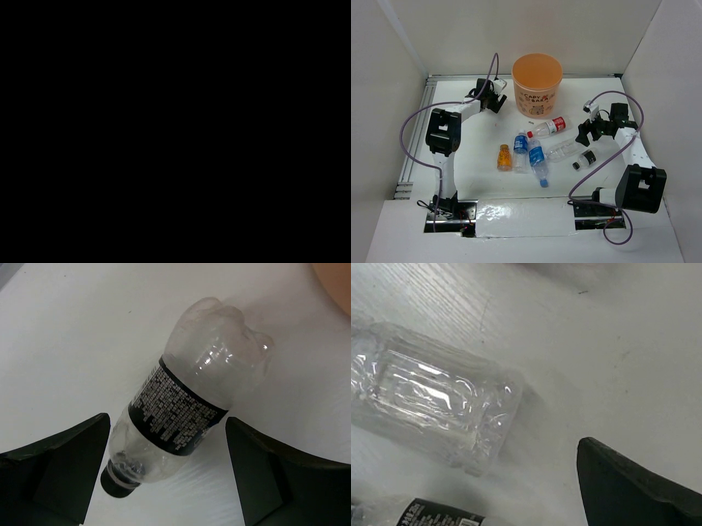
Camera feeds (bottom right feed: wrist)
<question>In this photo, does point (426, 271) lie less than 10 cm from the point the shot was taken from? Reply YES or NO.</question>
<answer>NO</answer>
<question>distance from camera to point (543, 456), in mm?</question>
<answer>260 mm</answer>
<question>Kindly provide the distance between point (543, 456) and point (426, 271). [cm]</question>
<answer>13.9 cm</answer>
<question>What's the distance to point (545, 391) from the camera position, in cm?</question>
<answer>25.9 cm</answer>
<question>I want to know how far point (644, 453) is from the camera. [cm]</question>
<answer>26.1 cm</answer>
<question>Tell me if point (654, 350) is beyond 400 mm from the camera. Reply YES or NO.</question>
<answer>NO</answer>
